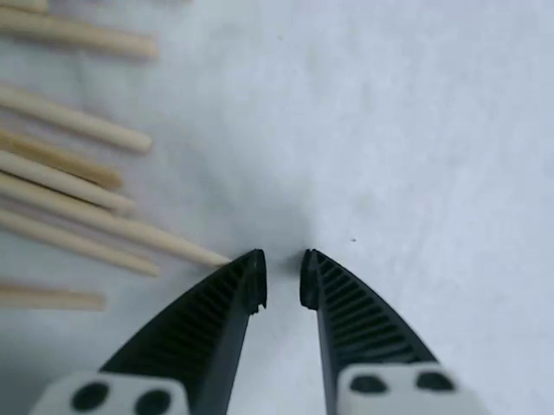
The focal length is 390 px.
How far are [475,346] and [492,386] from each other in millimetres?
28

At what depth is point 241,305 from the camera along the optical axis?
4.35 inches

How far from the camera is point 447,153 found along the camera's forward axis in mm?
150

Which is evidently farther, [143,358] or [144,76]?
[144,76]

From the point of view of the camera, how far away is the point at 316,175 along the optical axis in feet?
0.471

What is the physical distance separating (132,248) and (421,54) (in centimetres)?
12.3

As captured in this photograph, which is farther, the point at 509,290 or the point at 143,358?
the point at 509,290

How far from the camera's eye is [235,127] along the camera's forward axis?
0.134 metres

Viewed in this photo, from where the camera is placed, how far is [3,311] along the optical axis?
13.4 centimetres

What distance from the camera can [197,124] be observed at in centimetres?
13.2

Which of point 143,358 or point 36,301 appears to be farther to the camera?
point 36,301

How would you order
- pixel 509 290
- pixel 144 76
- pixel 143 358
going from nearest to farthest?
pixel 143 358 → pixel 144 76 → pixel 509 290

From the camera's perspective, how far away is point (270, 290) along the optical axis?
15.4 cm

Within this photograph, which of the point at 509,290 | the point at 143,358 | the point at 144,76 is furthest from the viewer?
the point at 509,290

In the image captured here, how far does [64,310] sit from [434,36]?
0.535 ft

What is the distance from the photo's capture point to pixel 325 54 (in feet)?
0.437

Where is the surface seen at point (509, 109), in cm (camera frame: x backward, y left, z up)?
(-14.9, -8.4, 3.7)

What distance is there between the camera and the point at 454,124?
0.483ft

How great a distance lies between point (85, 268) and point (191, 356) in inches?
2.93

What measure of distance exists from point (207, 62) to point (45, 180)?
0.210 ft

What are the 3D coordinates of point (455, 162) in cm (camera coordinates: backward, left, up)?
(-15.1, -6.5, 1.7)

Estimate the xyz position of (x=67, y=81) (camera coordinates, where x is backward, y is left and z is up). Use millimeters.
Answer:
(-122, 69, 39)

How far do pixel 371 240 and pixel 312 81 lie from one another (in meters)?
0.065
